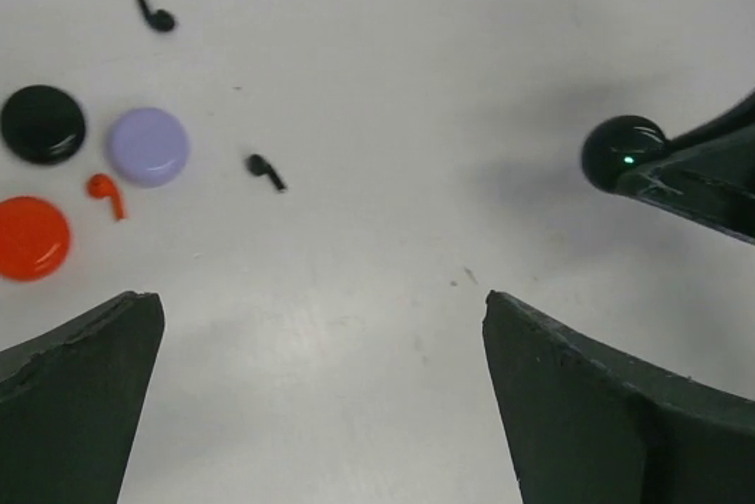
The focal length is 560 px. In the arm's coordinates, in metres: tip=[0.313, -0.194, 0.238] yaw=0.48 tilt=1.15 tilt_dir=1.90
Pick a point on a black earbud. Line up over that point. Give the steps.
Black earbud: pixel (160, 19)
Going straight down, the gripper lands at: (209, 344)
Offset right in the image: about -0.048 m
Offset up in the image: about 0.212 m
Image right, in the arm's axes = (cos(yaw), sin(yaw)) = (cos(0.48), sin(0.48)) = (0.887, 0.462)
Image up, in the arm's axes = (-sin(yaw), cos(yaw)) = (-0.462, 0.887)
Move = offset right * image right + offset up * image up = -0.048 * (0.887, 0.462) + 0.212 * (-0.462, 0.887) = (-0.141, 0.166) m
New position = tip + move = (0.313, -0.194) + (-0.141, 0.166) = (0.172, -0.028) m
Length of the move = sqrt((-0.141)^2 + 0.166^2) = 0.218 m
Lined up already (within 0.02 m)? 0.218 >= 0.02, so no
